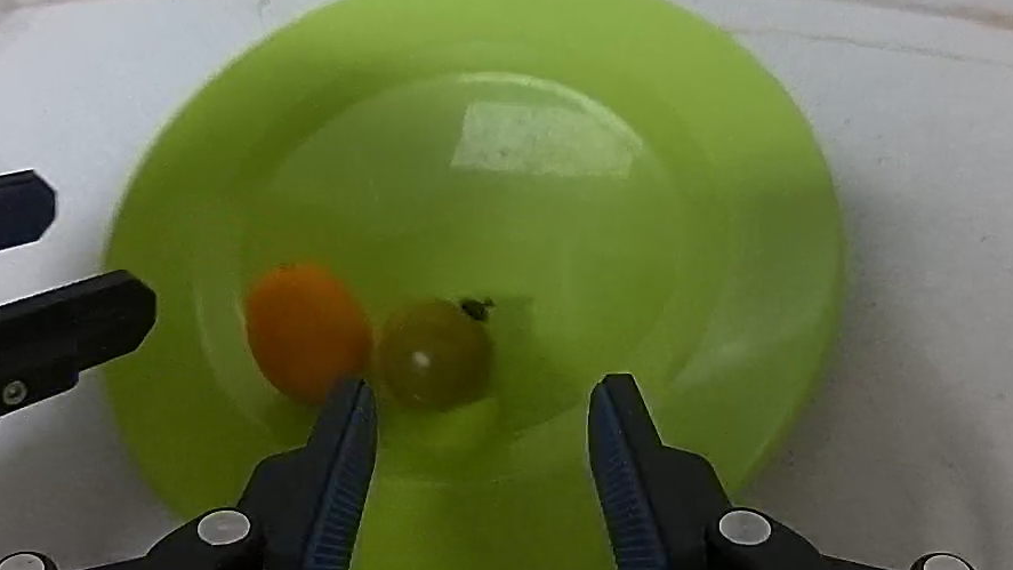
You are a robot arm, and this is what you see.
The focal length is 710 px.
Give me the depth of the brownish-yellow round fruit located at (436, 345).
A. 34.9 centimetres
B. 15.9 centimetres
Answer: B
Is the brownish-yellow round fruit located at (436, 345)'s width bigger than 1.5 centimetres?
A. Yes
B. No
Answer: A
